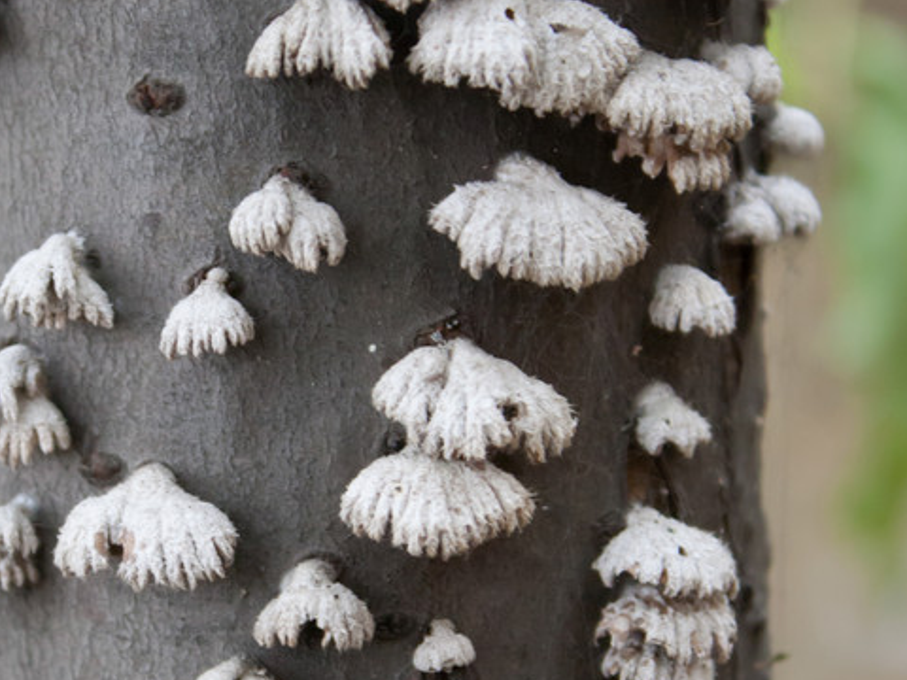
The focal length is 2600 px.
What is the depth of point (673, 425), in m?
0.306
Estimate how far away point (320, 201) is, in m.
0.290
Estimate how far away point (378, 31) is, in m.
0.285
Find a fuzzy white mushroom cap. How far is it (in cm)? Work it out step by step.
Location: (539, 227)
Opposite edges: (433, 208), (649, 248)
Span in pixels = sqrt((649 - 433)**2 + (248 - 208)**2) = 220 px
Real span ~ 2.4 cm
Depth = focal length * real span / span in pixels = 2600 * 2.4 / 220 = 28.4 cm
